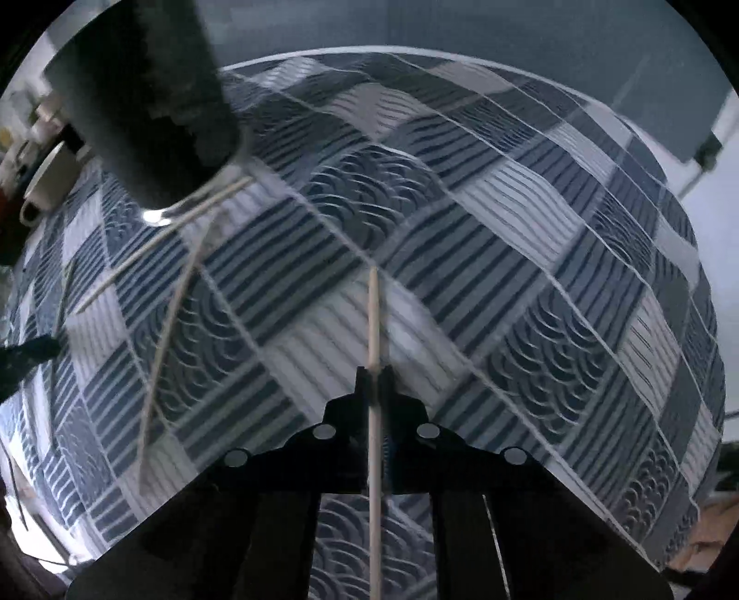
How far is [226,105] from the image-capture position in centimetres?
14.0

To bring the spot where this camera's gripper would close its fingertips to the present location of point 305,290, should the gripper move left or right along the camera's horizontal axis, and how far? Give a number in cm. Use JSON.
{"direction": "left", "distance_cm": 3.4}

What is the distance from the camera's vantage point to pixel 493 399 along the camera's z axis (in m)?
0.127

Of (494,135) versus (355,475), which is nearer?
(355,475)

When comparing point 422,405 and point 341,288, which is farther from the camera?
point 341,288

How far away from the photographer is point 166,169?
133 millimetres

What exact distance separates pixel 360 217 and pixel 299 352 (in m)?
0.084

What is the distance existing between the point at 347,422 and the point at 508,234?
14.4cm

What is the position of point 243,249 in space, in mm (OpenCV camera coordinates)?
(-75, -35, 156)

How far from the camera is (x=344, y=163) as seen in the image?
6.97 inches

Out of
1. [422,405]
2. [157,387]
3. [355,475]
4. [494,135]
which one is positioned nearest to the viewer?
[355,475]

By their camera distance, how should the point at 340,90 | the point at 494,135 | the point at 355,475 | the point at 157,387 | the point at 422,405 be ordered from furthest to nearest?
the point at 340,90
the point at 494,135
the point at 157,387
the point at 422,405
the point at 355,475

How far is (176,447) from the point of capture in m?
0.118

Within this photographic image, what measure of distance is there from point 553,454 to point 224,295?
0.204m

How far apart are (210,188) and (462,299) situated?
18.4 cm

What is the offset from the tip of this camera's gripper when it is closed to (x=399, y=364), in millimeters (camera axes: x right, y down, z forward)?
(14, -9, 4)

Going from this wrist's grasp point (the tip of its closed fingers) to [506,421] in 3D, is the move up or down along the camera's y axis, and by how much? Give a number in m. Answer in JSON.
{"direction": "down", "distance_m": 0.021}

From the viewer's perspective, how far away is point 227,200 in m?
0.170

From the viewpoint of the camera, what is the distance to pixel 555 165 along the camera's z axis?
184 mm

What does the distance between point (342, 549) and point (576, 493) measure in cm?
13.6

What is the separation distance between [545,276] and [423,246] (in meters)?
0.079

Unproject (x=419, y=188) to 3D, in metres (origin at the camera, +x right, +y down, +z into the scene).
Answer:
(0.033, -0.077, 0.169)

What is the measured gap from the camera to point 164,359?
134 mm

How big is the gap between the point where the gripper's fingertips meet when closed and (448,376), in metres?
0.038

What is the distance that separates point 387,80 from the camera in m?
0.222

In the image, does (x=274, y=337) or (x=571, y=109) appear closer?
(x=274, y=337)

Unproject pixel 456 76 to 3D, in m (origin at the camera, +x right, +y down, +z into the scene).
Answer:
(0.100, -0.261, 0.230)
